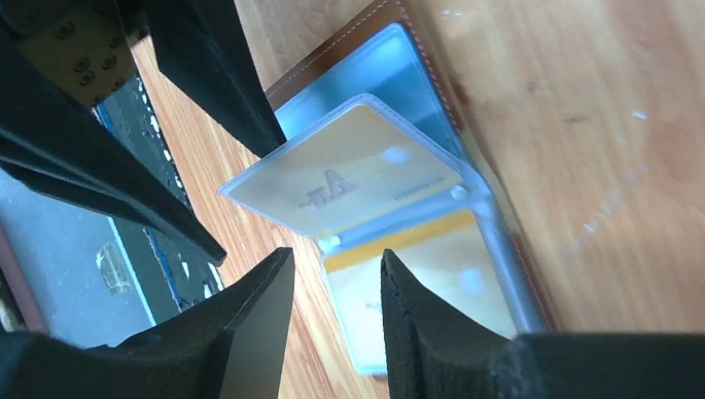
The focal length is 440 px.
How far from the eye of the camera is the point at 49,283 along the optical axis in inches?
21.17

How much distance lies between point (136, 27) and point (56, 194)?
6.9cm

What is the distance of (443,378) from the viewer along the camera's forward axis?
46 mm

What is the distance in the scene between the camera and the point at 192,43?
0.495 ft

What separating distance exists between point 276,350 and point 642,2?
140mm

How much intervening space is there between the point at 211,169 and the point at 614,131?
0.717 ft

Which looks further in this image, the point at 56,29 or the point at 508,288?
the point at 508,288

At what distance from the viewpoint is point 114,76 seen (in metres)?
0.169

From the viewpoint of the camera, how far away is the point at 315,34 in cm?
19.9

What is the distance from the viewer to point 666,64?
126 millimetres

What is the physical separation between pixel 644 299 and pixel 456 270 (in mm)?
62

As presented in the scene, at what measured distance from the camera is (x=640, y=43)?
128mm

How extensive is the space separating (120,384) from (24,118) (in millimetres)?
92

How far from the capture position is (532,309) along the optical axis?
0.518ft

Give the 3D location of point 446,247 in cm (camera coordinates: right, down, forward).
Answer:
(3.6, 1.8, 16.8)

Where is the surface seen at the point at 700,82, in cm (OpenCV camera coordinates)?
(9.7, -3.3, 12.2)

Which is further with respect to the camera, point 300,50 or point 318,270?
point 318,270

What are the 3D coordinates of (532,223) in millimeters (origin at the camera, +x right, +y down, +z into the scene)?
(66, 9, 162)

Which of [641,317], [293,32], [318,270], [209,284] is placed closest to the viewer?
[641,317]

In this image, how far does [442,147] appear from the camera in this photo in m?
0.160

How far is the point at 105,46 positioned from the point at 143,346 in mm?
126

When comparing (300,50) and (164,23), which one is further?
(300,50)

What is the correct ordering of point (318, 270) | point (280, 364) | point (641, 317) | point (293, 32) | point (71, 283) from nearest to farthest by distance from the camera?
point (280, 364)
point (641, 317)
point (293, 32)
point (318, 270)
point (71, 283)
